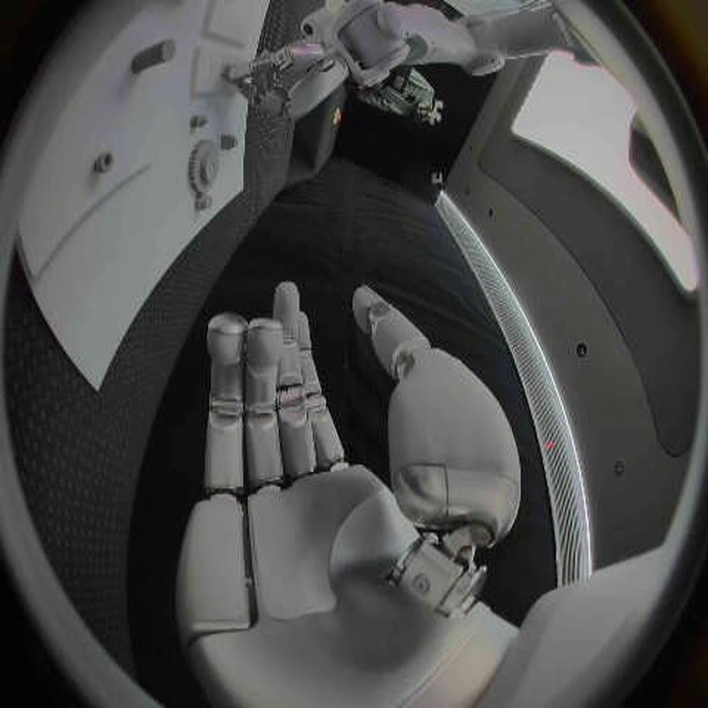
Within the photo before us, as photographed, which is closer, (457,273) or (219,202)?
(219,202)

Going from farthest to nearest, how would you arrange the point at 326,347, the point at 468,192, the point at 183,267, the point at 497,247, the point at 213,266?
the point at 468,192, the point at 497,247, the point at 326,347, the point at 213,266, the point at 183,267

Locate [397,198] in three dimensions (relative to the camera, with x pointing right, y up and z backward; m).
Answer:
(0.488, 1.221, -1.710)

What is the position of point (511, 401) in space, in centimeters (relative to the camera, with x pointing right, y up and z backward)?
(95.0, -22.8, -92.1)

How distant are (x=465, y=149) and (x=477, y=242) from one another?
41.50 inches

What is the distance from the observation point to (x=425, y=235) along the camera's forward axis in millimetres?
1483

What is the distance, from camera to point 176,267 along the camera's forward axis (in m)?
0.207

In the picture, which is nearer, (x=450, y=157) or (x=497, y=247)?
(x=497, y=247)

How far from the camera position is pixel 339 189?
1.435 meters

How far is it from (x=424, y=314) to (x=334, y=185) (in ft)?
3.880

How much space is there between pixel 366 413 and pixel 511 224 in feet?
5.286

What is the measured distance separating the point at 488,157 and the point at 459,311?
4.729 ft

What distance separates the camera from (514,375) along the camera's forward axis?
103.5cm

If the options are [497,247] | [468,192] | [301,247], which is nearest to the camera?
[301,247]

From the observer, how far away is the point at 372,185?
1694mm

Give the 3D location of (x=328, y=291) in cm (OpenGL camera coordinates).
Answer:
(-8.9, 22.5, -88.8)

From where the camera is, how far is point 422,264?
1.239 meters

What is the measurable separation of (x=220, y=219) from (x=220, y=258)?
6.5 centimetres

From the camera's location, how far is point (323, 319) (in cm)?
81.5

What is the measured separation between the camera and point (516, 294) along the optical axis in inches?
43.36

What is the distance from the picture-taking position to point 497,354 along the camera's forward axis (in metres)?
1.067

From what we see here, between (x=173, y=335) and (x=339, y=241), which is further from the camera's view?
(x=339, y=241)

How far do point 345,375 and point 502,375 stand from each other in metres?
0.976
